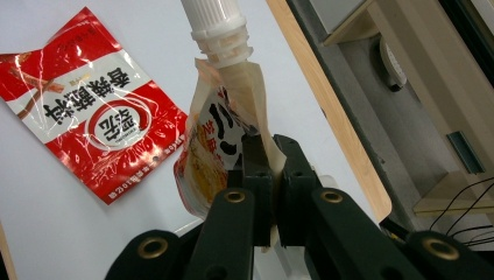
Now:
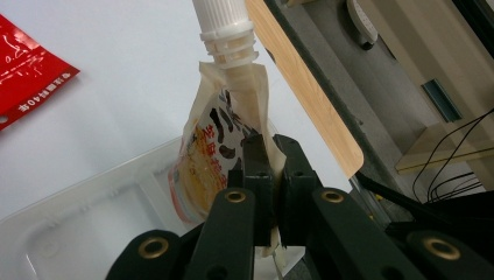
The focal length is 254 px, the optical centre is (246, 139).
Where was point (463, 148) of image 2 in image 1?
[483, 201]
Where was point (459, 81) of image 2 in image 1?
[484, 136]
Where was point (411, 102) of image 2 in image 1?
[434, 146]
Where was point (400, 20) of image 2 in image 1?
[430, 73]
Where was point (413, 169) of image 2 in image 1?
[431, 213]
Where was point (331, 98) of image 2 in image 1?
[356, 135]
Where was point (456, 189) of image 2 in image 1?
[473, 240]
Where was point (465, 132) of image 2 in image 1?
[487, 186]
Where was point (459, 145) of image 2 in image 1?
[480, 197]
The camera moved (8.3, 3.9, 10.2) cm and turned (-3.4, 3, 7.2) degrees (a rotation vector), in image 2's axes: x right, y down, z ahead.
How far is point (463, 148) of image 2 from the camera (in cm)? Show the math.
In image 1: (483, 201)
Lens distortion: small
Corrected for the turn = (483, 201) rotated by (3.4, -3, -7.2) degrees = (462, 155)
Parallax in y = 155 - 148 = 7 px, too small to triangulate
Estimated depth: about 115.4 cm
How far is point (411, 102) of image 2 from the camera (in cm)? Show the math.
In image 1: (434, 146)
Lens distortion: small
Corrected for the turn = (434, 146) rotated by (3.4, -3, -7.2) degrees = (413, 109)
Parallax in y = 109 - 102 = 7 px, too small to triangulate
Estimated depth: about 174.6 cm
